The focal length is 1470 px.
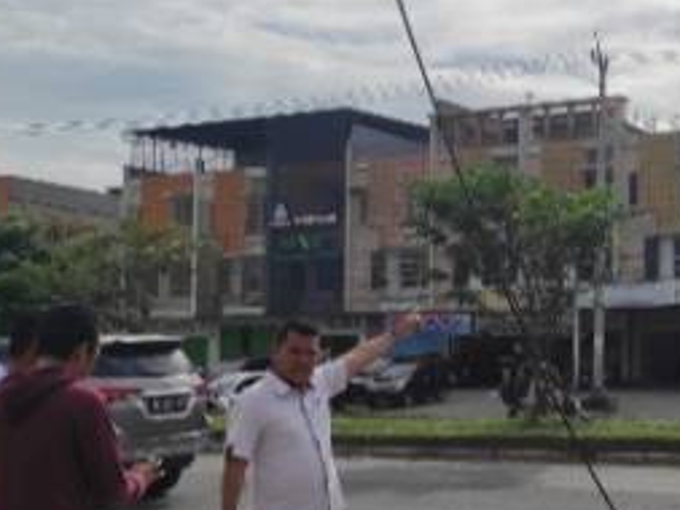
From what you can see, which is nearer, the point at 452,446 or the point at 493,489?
the point at 493,489

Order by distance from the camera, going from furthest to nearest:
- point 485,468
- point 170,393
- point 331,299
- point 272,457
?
point 331,299 → point 485,468 → point 170,393 → point 272,457

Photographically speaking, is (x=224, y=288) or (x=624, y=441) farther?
(x=224, y=288)

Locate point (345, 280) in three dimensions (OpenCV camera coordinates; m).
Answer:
(0.25, 1.03, 59.47)

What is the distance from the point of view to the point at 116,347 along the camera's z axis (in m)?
14.7

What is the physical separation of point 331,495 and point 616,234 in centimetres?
4715

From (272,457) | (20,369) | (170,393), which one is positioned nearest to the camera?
(20,369)

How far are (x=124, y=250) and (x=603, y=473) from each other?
32274mm

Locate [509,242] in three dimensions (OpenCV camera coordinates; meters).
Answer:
(3.18, -0.23, 27.45)

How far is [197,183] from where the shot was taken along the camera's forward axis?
212ft

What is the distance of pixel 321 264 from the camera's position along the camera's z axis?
60.6m

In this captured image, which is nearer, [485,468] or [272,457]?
[272,457]

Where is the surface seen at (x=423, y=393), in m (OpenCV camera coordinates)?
(2.46, 4.09, 43.31)

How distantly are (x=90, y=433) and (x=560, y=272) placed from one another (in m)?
23.3

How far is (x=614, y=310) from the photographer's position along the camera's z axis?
5293cm

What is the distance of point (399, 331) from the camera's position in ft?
20.7

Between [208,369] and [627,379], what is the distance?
15686mm

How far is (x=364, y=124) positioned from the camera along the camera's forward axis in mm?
62679

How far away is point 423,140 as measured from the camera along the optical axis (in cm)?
6391

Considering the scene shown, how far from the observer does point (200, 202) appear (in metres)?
64.3

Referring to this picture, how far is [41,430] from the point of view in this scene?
4563mm

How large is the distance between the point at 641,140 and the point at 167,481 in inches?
1609

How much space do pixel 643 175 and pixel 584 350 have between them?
7.01m
